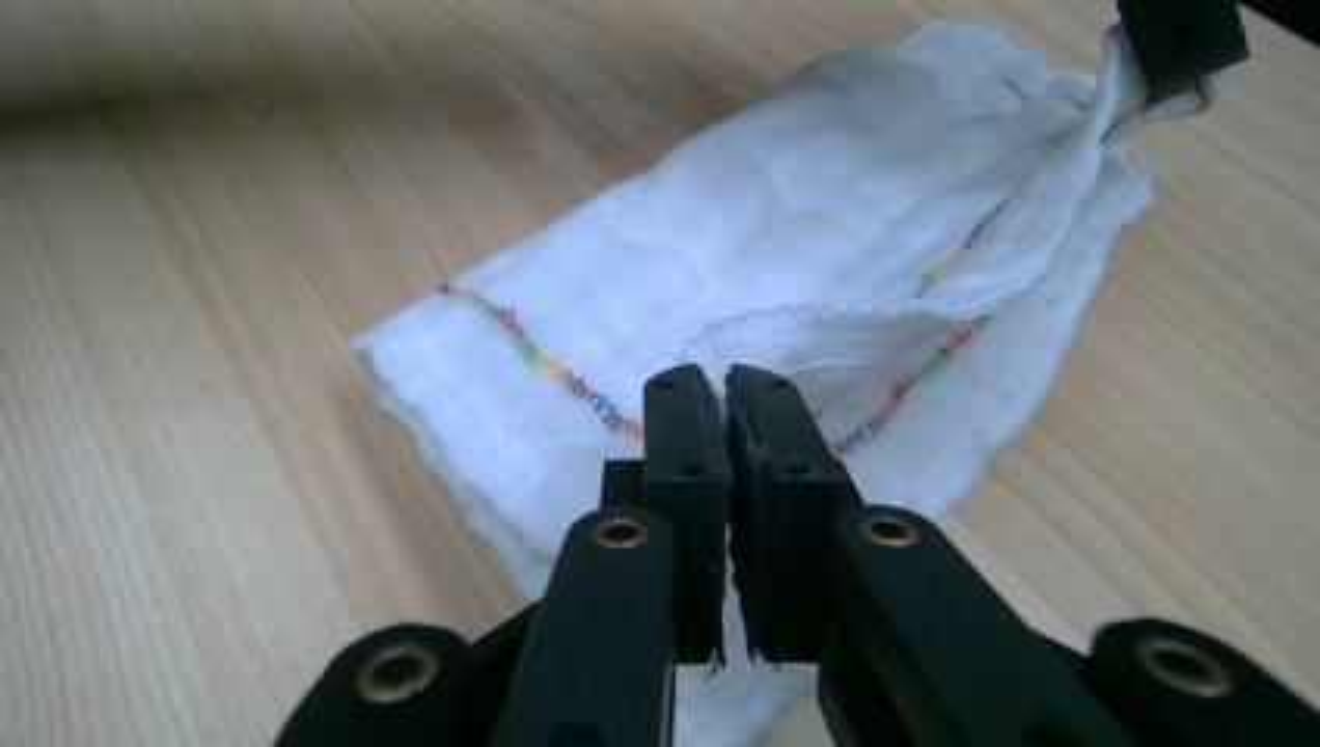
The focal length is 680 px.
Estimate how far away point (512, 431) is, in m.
0.164
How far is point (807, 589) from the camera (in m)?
0.078
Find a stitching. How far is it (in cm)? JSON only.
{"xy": [543, 365], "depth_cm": 17.5}
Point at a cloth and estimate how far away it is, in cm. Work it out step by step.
Pixel: (854, 244)
Opposite edges: (727, 122), (954, 502)
Size in pixels = sqrt((954 - 727)^2 + (502 - 122)^2) = 443 px
Actual size ≈ 13.8 cm
Depth = focal length * actual size / size in pixels = 680 * 13.8 / 443 = 21.2 cm
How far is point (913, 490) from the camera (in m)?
0.174
